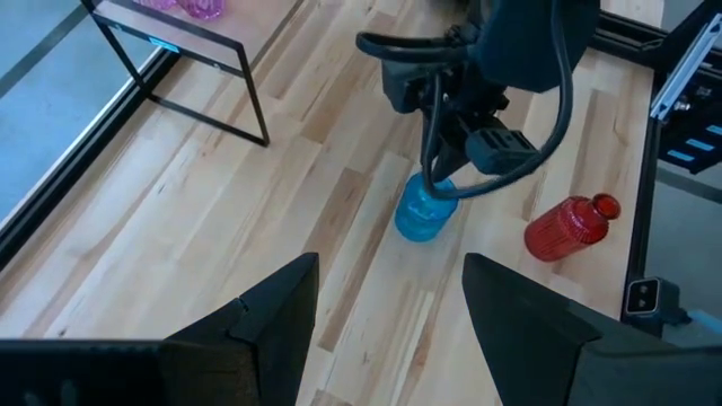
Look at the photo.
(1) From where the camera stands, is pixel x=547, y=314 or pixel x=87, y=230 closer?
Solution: pixel x=547, y=314
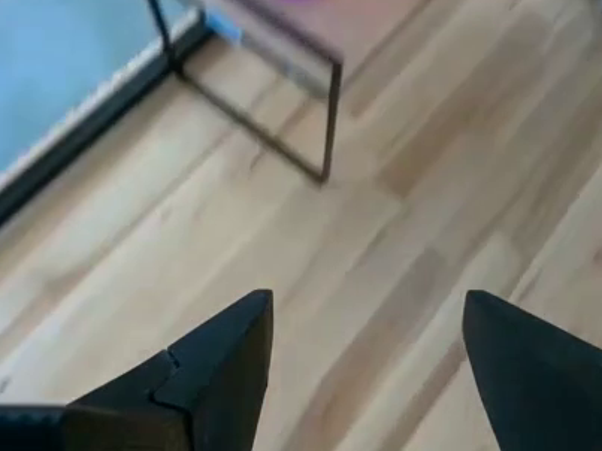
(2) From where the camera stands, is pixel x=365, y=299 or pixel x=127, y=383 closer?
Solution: pixel x=127, y=383
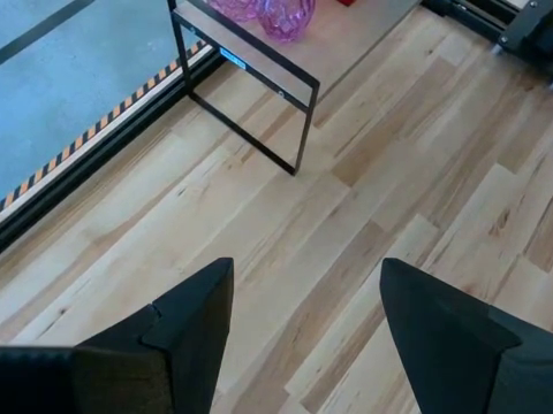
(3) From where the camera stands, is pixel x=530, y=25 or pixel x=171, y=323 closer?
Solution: pixel x=171, y=323
